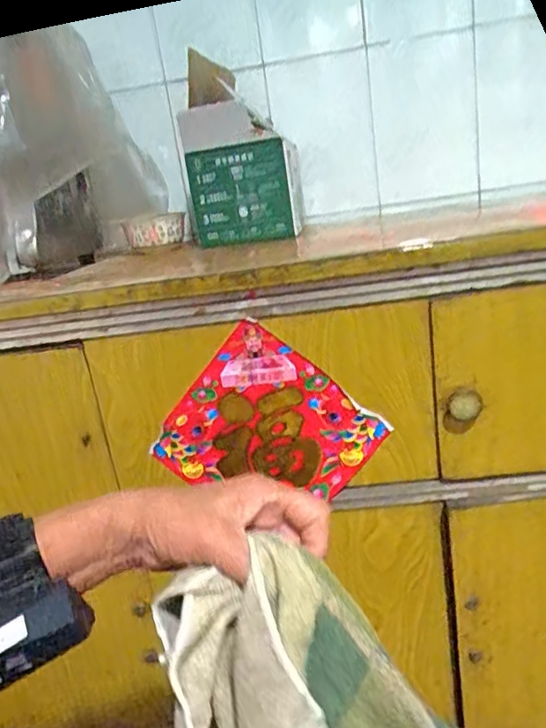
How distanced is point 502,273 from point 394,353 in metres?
0.151

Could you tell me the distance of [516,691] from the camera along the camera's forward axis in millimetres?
774

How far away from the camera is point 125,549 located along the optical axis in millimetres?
355

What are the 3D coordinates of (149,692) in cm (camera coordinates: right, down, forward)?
(-19.5, 51.6, 90.0)

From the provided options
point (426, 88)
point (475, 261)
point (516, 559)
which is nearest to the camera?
point (475, 261)

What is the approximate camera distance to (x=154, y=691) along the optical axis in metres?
0.900

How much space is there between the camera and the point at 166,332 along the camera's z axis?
70.5cm

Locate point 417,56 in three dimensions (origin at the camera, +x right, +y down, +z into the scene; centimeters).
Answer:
(29.6, -62.6, 116.7)

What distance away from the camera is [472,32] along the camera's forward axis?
43.67 inches

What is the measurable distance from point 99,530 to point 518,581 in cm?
59.5

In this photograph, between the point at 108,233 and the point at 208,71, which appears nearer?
the point at 208,71

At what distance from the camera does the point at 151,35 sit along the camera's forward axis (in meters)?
1.126

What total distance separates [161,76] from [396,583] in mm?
1143

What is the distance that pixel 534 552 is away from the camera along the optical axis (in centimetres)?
72.7

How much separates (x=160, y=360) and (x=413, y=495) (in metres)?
0.364

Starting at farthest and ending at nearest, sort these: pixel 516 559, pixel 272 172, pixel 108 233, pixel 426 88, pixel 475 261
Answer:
pixel 426 88 > pixel 108 233 > pixel 272 172 > pixel 516 559 > pixel 475 261

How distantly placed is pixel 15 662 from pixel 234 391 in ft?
1.387

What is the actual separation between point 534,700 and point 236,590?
66.8 cm

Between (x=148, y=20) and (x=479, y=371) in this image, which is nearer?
(x=479, y=371)

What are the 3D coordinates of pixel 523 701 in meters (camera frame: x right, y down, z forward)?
(0.340, 0.457, 0.777)

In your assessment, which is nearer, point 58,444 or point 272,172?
point 58,444

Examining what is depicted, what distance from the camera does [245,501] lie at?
0.350 m

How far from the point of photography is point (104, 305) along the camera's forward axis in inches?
26.34
